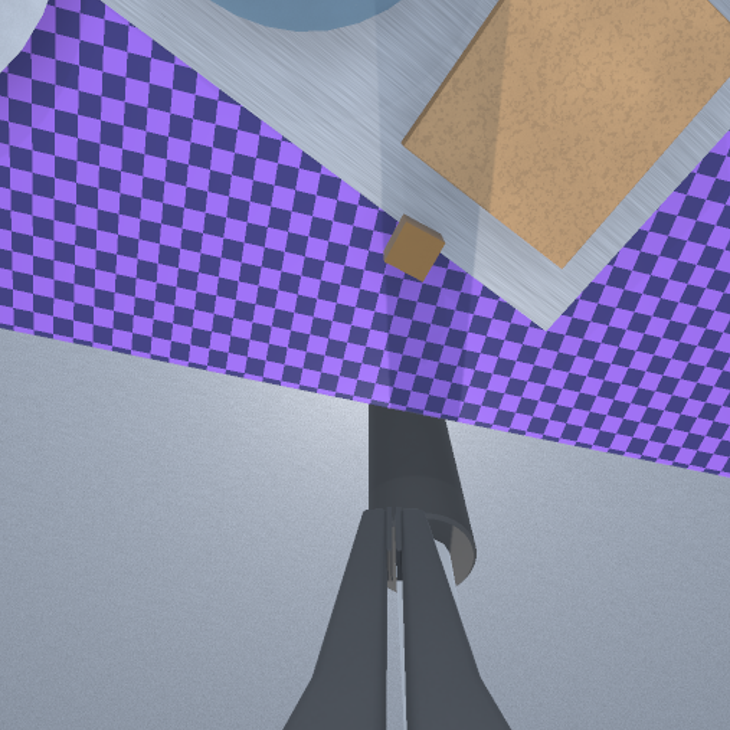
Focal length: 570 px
Which is nearer in depth, the point at (104, 566) or the box at (575, 94)? The box at (575, 94).
Judge whether the point at (114, 49) lies more than 81 centimetres away from the camera. Write 1 for yes and 0 for no. 0
Please give distance of the block at (413, 248) from the box at (575, 94). Report lengths in cm. 12.3 centimetres.
Which lies at a shorter distance from the camera: the point at (300, 589) or the point at (36, 66)? The point at (36, 66).
Which is farther from the spot the photo was taken from, the point at (544, 547) or the point at (570, 108)? The point at (544, 547).
Tell me: the point at (542, 546) or the block at (413, 248), which is nearer the camera? The block at (413, 248).
